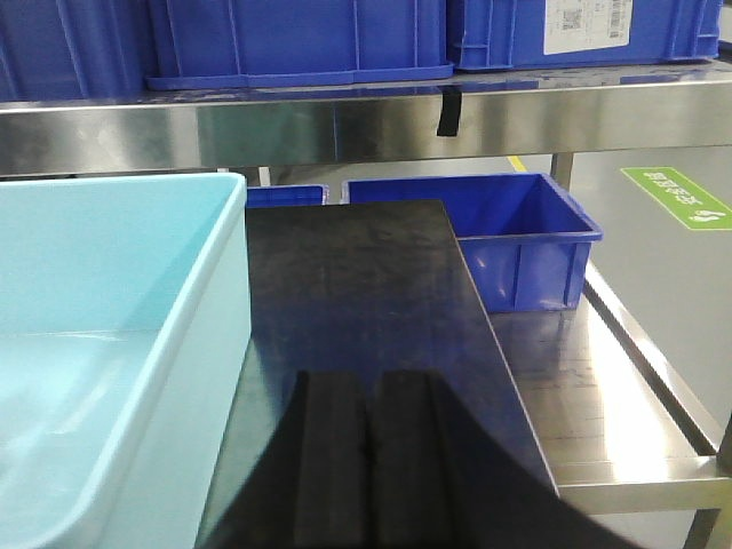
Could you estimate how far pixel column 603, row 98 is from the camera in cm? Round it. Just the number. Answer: 51
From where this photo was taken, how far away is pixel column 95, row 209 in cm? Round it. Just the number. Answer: 33
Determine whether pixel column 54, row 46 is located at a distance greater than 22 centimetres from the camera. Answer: yes
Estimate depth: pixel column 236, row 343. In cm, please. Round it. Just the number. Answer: 32
